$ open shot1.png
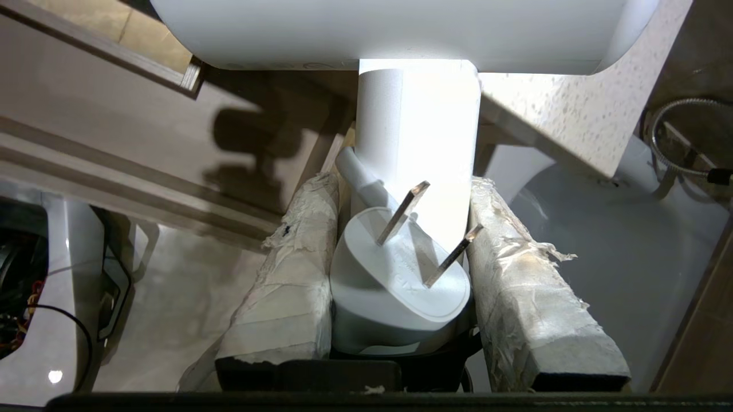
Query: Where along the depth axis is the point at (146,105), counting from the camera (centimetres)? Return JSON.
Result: {"estimate_cm": 59.3}
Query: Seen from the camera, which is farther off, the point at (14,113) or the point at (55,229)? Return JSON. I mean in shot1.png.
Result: {"estimate": "point at (55,229)"}
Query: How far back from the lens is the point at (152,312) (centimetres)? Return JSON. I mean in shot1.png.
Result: {"estimate_cm": 98.1}
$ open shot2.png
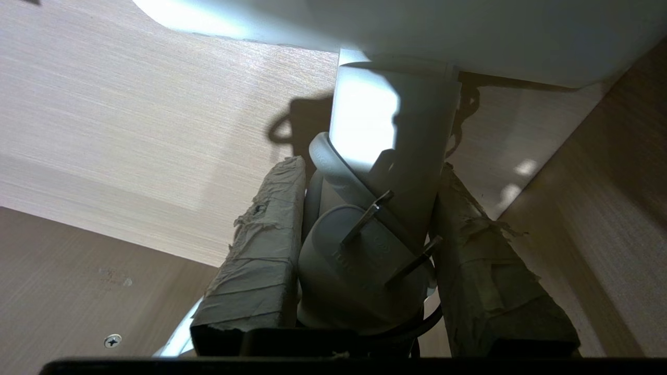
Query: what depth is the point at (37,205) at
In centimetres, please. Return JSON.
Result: {"estimate_cm": 23.4}
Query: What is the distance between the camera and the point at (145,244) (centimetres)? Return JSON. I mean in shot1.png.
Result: {"estimate_cm": 93.9}
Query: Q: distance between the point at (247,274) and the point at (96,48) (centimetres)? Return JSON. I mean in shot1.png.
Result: {"estimate_cm": 68.4}
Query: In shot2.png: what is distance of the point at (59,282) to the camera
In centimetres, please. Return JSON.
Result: {"estimate_cm": 22.2}
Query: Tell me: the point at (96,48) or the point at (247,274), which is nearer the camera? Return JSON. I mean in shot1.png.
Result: {"estimate": "point at (96,48)"}
